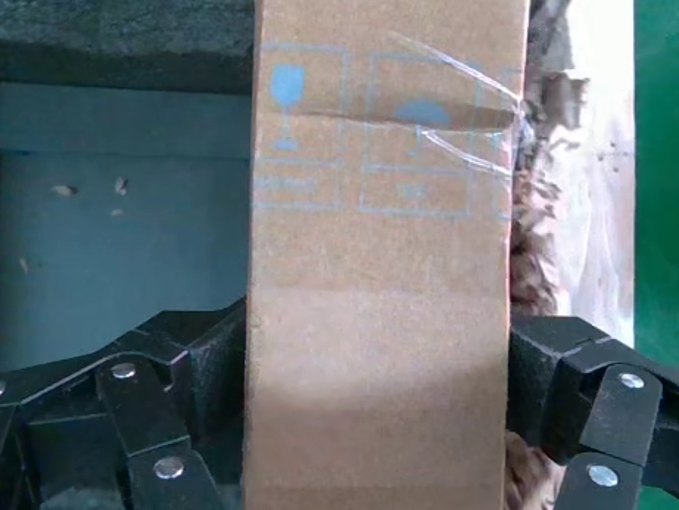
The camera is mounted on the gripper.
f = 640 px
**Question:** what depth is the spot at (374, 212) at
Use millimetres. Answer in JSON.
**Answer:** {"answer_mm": 124}

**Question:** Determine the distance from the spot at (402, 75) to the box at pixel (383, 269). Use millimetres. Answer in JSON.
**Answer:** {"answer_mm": 37}

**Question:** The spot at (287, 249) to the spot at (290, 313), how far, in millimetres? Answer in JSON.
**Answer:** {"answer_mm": 12}

